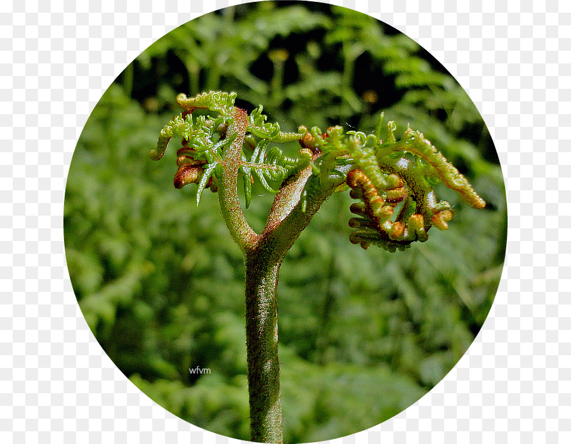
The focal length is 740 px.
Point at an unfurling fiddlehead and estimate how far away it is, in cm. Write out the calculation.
Pixel: (367, 160)
Edge pixels: (164, 127), (484, 205)
Size in the image = √((484 − 164)² + (205 − 127)²) = 329 px
Physical size ≈ 7.2 cm
Depth = focal length × physical size / size in the image = 740 × 7.2 / 329 = 16.2 cm
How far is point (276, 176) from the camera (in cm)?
16.7
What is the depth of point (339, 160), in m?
0.16
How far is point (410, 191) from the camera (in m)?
0.16
